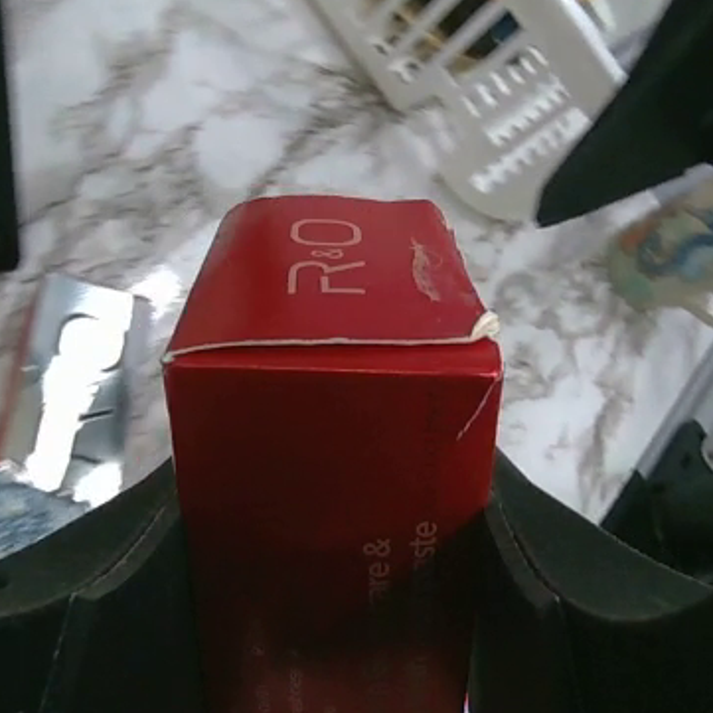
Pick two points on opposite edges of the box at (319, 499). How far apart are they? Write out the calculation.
Actual span ~ 3.8 cm
Opposite edges: (180, 499), (486, 499)
Apparent span = 486 - 180 = 306 px
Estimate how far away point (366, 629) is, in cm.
10.4
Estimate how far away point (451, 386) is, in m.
0.088
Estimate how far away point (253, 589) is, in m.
0.101
